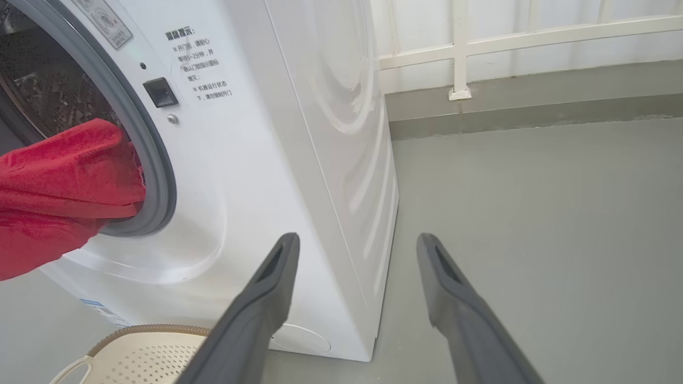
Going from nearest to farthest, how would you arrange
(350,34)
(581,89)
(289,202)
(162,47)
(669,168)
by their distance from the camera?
(162,47)
(289,202)
(350,34)
(669,168)
(581,89)

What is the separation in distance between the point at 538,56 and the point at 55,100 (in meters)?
1.188

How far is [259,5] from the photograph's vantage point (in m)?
0.201

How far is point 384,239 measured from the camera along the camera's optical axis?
0.547 metres

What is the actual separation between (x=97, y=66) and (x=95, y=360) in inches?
18.27

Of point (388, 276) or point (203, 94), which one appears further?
point (388, 276)

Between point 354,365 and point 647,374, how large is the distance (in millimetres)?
393

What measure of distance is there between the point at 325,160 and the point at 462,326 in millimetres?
241

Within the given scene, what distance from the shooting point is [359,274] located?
0.395 metres

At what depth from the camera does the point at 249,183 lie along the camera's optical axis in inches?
9.92

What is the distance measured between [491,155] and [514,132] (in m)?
0.137

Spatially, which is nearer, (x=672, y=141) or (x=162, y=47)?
(x=162, y=47)

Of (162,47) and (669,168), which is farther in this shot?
(669,168)

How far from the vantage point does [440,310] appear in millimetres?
82

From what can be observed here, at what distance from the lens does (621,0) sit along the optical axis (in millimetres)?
744

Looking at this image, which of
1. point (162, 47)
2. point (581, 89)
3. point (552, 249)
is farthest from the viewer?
point (581, 89)

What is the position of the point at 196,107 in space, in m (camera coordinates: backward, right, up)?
(-0.215, -0.105, 0.061)

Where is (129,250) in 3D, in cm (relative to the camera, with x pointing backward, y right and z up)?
(-42.2, -30.4, -8.3)

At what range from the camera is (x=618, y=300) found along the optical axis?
1.413 ft

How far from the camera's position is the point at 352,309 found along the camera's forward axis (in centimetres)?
37.0

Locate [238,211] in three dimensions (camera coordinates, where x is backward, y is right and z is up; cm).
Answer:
(-28.0, -9.7, -1.9)

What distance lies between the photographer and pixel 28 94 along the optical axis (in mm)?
409

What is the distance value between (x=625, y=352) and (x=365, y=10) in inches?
24.04
